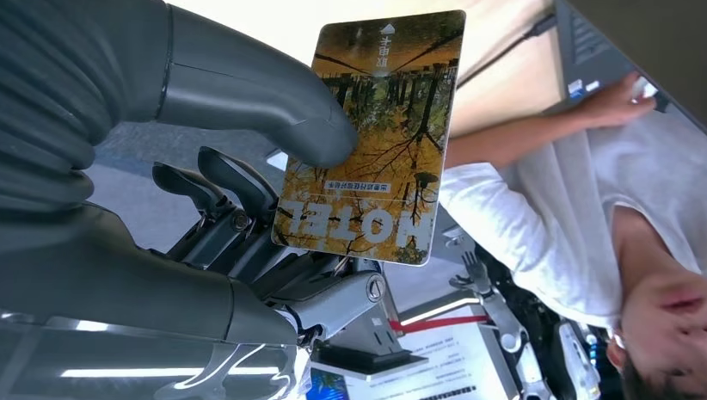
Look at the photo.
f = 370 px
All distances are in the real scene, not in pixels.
**Judging from the image, how far is point x=595, y=144 from point x=483, y=51?**
The 3D distance between point x=595, y=144 and point x=483, y=51 comes to 0.301 m.

**Judging from the image, how far is point x=464, y=348 from point x=610, y=92?**
The 3D distance between point x=464, y=348 and point x=610, y=92 comes to 5.539 m.

**Judging from the image, how far is point x=287, y=21 from point x=529, y=153?**
The 3D distance between point x=287, y=21 and point x=529, y=153 comes to 0.434 m.

